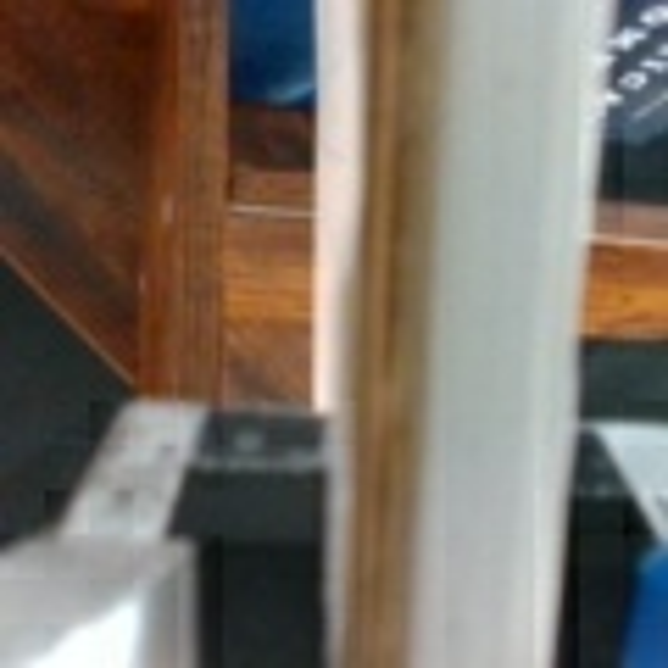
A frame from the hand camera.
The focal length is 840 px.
**Question:** Where along the depth axis is the point at (141, 320), counting from the camera?
**Answer:** The depth is 0.322 metres.

**Question:** How much distance separates the camera from the point at (648, 320)?
**Answer:** About 0.379 metres from the camera.

**Question:** The point at (102, 320) is less than 0.15 metres from camera, true? Yes or no?
**Answer:** no

**Question:** Find out if the point at (626, 91) is farther than 0.6 metres from the camera
Yes or no?
**Answer:** no

**Question:** What's the camera's distance to the point at (47, 281)?
**Answer:** The camera is 0.348 metres from the point at (47, 281).

